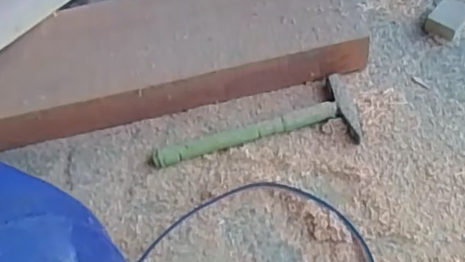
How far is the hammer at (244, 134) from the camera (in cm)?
65.3
